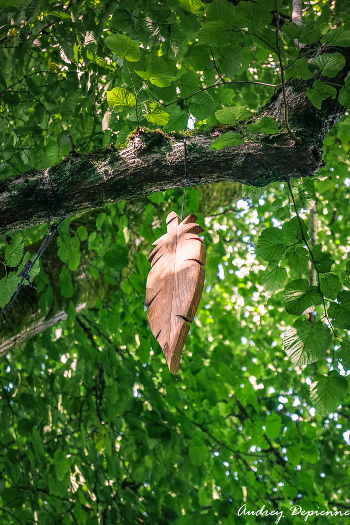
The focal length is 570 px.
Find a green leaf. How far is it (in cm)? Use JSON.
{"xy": [306, 342], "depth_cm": 121.1}
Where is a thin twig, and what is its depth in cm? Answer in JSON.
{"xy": [310, 254], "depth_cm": 127.2}
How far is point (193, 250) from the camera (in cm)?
92.0
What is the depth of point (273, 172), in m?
1.19
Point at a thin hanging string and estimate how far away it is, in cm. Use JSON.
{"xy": [185, 178], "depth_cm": 114.8}
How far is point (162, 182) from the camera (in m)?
1.24
